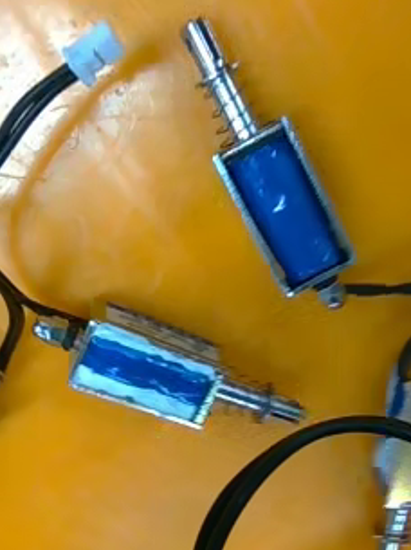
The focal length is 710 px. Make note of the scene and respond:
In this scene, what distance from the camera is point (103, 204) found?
14.8 centimetres

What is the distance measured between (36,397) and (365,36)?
0.102m

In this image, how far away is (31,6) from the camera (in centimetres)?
13.8

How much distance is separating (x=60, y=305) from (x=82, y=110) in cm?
4.1

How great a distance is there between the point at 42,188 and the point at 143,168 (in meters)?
0.021

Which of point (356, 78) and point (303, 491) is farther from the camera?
point (303, 491)

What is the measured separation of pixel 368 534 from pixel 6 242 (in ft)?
0.365

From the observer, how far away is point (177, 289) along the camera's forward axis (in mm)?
153

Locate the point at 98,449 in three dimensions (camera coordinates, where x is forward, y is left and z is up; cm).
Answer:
(16.4, 2.5, -4.1)

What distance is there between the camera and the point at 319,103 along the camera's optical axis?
0.468 feet

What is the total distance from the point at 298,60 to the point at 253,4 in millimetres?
13

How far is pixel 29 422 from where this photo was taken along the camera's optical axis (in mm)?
162

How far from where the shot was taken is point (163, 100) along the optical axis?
0.143 meters

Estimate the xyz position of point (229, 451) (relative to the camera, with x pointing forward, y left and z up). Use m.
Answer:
(0.165, -0.006, -0.042)

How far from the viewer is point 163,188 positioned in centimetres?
14.7

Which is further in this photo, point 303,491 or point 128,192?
point 303,491

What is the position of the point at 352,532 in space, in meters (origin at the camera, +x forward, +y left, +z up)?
(0.171, -0.037, -0.065)

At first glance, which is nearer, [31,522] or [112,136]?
[112,136]

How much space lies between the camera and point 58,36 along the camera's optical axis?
5.51 inches

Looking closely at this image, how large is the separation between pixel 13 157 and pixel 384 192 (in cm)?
7.5

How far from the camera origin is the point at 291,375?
15.9cm
